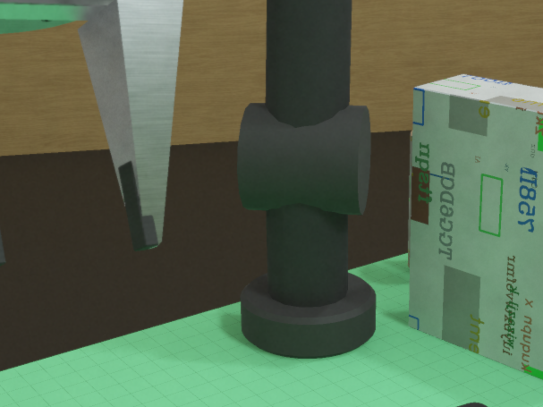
the spot at pixel (72, 275) z distance from camera (centimetres): 261.2
distance between the spot at pixel (72, 275) and the box @ (521, 225) (centimetres): 194.4
farther from lens, the box @ (521, 225) or the spot at pixel (360, 259): spot at pixel (360, 259)
